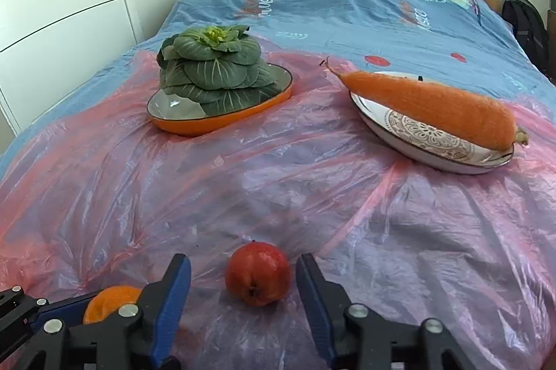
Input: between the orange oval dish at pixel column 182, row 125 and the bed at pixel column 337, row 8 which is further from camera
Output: the bed
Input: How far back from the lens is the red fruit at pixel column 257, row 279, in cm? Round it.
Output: roughly 12 centimeters
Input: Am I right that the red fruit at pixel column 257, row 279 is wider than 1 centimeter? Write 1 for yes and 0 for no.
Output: 1
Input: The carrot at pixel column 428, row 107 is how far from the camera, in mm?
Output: roughly 187 millimeters
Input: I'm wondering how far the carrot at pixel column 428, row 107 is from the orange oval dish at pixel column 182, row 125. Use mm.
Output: roughly 230 millimeters
